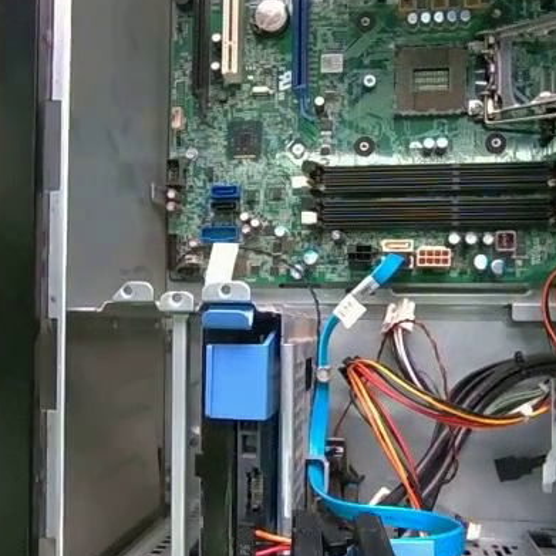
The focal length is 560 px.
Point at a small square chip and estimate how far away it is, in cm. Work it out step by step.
Position in the image: (246, 134)
Edge pixels: (245, 121), (245, 158)
Size in pixels = 158 - 121 = 37 px
Physical size: about 2.2 cm
Depth = focal length * physical size / size in pixels = 560 * 2.2 / 37 = 33.3 cm
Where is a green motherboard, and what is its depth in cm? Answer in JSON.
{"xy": [334, 144], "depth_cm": 33.3}
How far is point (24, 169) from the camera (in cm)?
19.0
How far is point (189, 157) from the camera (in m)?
0.343
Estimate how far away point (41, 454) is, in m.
0.193
